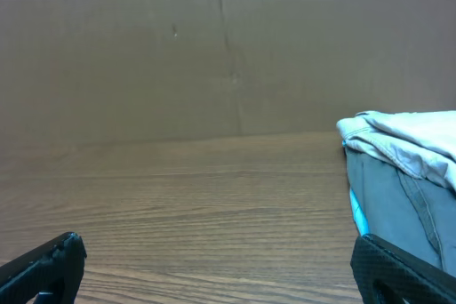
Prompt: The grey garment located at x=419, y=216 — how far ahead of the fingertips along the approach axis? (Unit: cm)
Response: About 15 cm

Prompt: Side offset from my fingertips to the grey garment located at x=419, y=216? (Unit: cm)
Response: 20 cm to the right

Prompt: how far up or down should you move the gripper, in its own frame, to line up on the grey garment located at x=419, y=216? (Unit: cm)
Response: 11 cm down

